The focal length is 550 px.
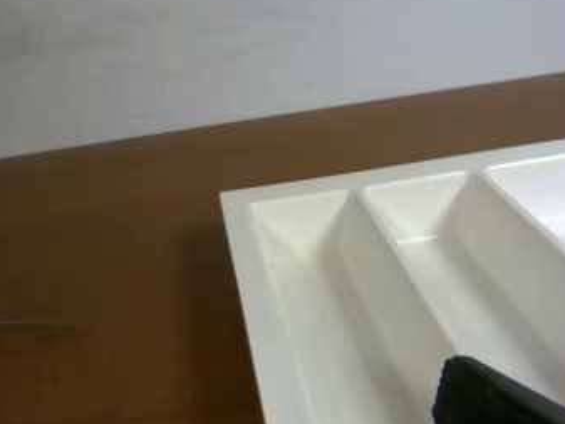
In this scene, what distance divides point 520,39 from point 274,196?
1.340 ft

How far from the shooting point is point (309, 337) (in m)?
0.355

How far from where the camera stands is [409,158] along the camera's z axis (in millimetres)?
526

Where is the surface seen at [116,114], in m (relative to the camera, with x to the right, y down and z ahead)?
(-0.187, -0.110, 0.590)

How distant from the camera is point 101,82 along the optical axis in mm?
569

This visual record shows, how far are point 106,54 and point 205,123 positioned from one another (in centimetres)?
13.4

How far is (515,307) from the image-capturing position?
0.374m

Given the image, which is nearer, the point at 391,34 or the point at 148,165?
the point at 148,165

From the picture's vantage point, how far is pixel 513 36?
2.104ft

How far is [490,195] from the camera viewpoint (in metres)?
0.392

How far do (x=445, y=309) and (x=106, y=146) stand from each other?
402mm

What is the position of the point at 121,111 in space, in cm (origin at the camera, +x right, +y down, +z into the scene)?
(-18.1, -11.3, 58.9)

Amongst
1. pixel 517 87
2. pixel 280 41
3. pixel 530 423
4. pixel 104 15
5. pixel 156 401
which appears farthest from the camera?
pixel 517 87

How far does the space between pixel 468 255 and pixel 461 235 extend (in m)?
0.015

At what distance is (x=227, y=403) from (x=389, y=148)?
31.6 centimetres

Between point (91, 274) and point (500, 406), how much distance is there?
1.217 feet

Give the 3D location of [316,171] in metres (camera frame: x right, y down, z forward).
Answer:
(0.028, -0.038, 0.515)

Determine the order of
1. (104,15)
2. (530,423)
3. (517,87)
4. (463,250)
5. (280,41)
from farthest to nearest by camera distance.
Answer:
(517,87) → (280,41) → (104,15) → (463,250) → (530,423)

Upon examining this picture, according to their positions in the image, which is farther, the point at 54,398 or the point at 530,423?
the point at 54,398

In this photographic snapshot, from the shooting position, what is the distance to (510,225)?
37.5cm

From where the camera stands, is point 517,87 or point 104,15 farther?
point 517,87

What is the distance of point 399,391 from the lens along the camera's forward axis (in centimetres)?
32.2

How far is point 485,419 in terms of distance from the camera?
0.088 metres
